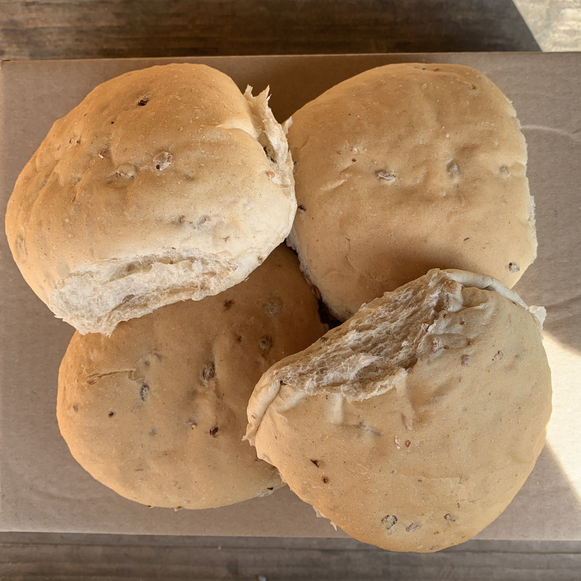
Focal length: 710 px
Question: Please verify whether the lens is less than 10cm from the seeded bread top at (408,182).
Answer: no

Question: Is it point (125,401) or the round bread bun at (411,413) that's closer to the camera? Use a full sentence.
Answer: Out of point (125,401) and the round bread bun at (411,413), closest to the camera is the round bread bun at (411,413).

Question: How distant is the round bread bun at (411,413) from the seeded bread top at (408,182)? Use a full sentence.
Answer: The seeded bread top at (408,182) and the round bread bun at (411,413) sit about 8.1cm from each other.

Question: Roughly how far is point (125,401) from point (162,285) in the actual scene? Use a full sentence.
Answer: Taking depth into account, point (125,401) and point (162,285) are 5.4cm apart.

